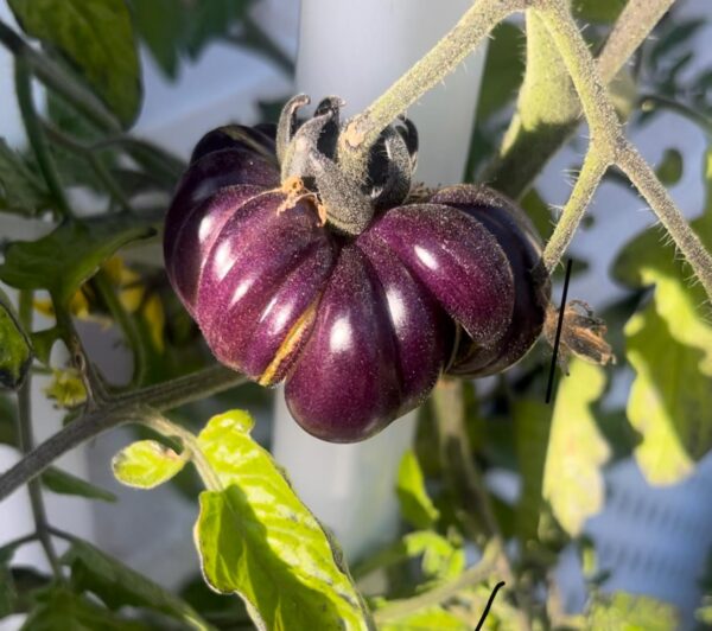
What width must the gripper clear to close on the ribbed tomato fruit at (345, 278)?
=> A grasp on the ribbed tomato fruit at (345, 278) requires a jaw opening of about 79mm.
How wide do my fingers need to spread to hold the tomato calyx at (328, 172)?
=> The span of the tomato calyx at (328, 172) from edge to edge is 30mm.
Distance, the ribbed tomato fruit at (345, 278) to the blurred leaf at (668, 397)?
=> Measured in 3D, the distance from the ribbed tomato fruit at (345, 278) to the blurred leaf at (668, 397) is 127mm.
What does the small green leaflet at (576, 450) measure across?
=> The small green leaflet at (576, 450) has a width of 17mm.
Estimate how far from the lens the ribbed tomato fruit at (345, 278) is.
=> The ribbed tomato fruit at (345, 278) appears at a camera distance of 297mm.
